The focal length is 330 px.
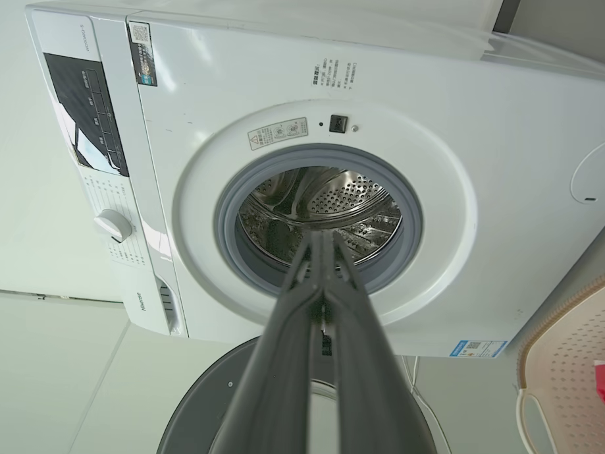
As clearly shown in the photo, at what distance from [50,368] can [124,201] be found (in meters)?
1.02

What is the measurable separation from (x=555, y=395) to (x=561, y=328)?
11.3cm

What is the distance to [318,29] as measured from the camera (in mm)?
391

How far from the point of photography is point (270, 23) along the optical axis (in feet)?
1.29

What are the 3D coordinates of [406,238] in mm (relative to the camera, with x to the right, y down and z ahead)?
(172, 18, 536)

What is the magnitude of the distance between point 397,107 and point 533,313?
0.57 metres

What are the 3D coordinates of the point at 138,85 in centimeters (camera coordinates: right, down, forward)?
(-19.6, -16.8, 39.0)

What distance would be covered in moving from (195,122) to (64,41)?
165 millimetres

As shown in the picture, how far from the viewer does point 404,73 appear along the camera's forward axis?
0.36 meters

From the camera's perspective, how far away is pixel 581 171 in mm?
431

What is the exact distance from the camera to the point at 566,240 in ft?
1.67

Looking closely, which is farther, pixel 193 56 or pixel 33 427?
pixel 33 427

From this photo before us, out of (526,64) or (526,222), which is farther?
(526,222)

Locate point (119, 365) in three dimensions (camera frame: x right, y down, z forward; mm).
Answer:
(-652, 492, 1175)

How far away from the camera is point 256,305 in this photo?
2.180 ft

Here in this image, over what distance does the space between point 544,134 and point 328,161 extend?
0.28 m

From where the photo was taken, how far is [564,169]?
42.9 cm

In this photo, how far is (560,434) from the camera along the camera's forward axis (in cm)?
44.1

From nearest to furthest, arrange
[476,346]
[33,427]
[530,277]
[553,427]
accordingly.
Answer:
[553,427], [530,277], [476,346], [33,427]

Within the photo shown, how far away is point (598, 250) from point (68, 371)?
152.1 cm

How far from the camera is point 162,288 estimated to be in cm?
62.9

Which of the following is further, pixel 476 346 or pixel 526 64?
pixel 476 346

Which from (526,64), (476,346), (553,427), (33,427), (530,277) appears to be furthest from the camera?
(33,427)
